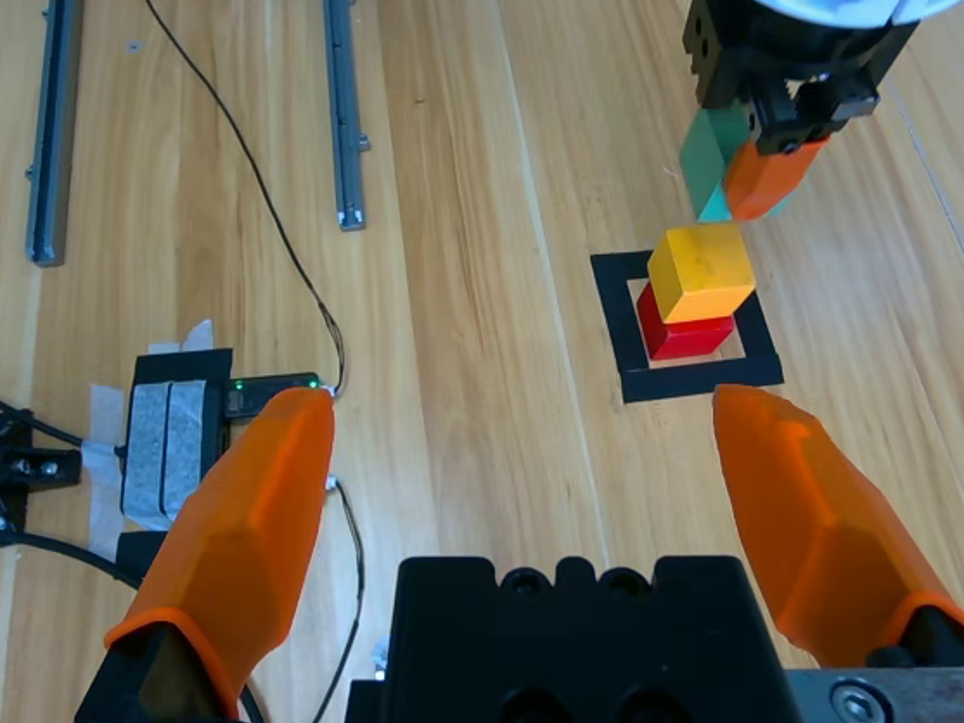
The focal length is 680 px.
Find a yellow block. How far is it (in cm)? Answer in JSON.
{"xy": [700, 270], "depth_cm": 35.0}
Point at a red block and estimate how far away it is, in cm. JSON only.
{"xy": [693, 339], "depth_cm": 39.2}
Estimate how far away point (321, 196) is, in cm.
44.7
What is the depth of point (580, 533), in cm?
37.9
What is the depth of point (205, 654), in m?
0.09
